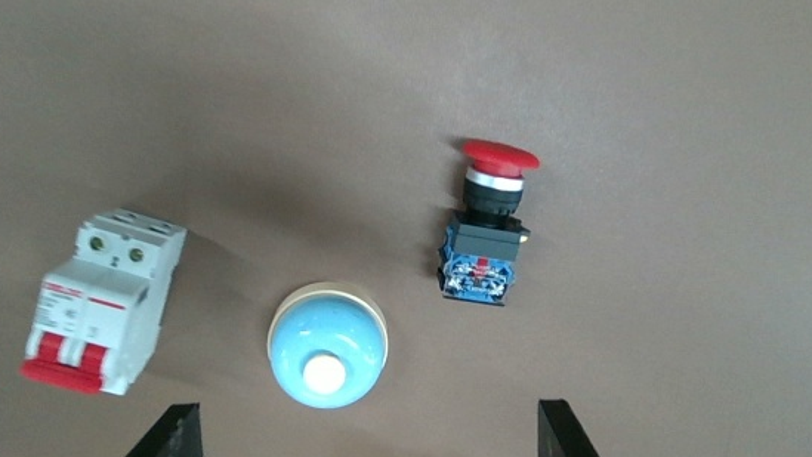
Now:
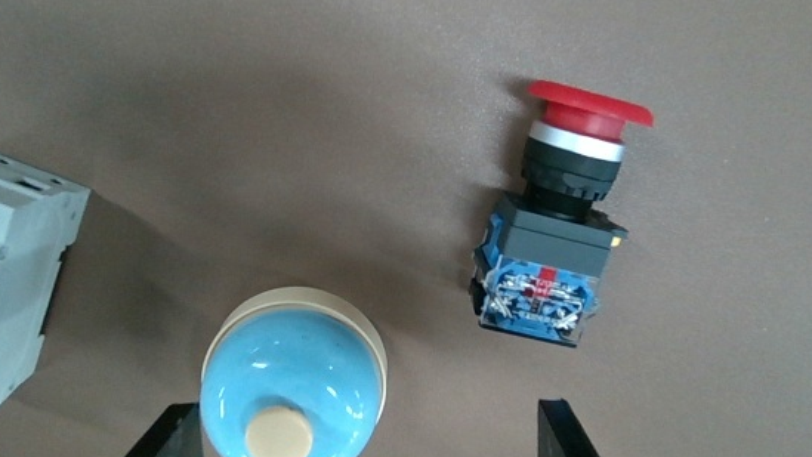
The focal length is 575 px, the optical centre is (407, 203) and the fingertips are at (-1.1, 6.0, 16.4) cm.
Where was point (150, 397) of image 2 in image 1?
[230, 362]
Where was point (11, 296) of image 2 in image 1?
[153, 300]
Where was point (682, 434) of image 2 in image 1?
[585, 360]
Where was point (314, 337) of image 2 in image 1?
[340, 312]
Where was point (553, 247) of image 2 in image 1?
[485, 245]
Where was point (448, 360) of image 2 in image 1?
[426, 321]
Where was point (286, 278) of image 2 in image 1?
[316, 276]
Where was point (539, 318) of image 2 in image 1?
[479, 289]
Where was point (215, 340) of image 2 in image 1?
[274, 320]
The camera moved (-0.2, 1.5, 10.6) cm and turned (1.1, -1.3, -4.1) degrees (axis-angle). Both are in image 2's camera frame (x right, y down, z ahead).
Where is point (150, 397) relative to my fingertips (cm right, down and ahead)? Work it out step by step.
Match in image 1: (230, 362)
Lens distortion: small
With the camera's turn undone = (230, 362) rotated by (-1.1, 1.3, 4.1) degrees = (232, 360)
Disparity in x = 232 - 150 = 82 px
Pixels from centre = 232 - 407 = -175 px
Depth = (focal length * move right - pixels from centre * move ahead) / disparity = (575 * (-0.2) - (-175) * 10.6) / 82 = (-115 - (-1855)) / 82 = 1740 / 82 = 21.2 cm
Right of the camera = (x - centre x) * depth / focal length = (150 - 407) * 21.2 / 575 = -9.5 cm
Down from the camera = (y - centre y) * depth / focal length = (397 - 203) * 21.2 / 575 = 7.2 cm
Offset = (right, down, depth) - fingertips = (-9.5, 7.2, 21.2) - (-1.1, 6.0, 16.4) = (-8.4, 1.2, 4.8) cm
Between the fingers? no
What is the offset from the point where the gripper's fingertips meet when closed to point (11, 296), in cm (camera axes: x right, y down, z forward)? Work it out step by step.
Match in image 1: (153, 300)
Lens distortion: small
With the camera's turn undone = (153, 300) rotated by (-1.1, 1.3, 4.1) degrees = (161, 293)
Disparity in x = 161 - 11 = 150 px
Pixels from centre = 161 - 407 = -246 px
Depth = (focal length * move right - pixels from centre * move ahead) / disparity = (575 * (-0.2) - (-246) * 10.6) / 150 = (-115 - (-2607.6)) / 150 = 2492.6 / 150 = 16.6 cm
Right of the camera: about -11.6 cm
Down from the camera: about 2.7 cm
Offset = (right, down, depth) - fingertips = (-11.6, 2.7, 16.6) - (-1.1, 6.0, 16.4) = (-10.5, -3.3, 0.2) cm
Between the fingers? no
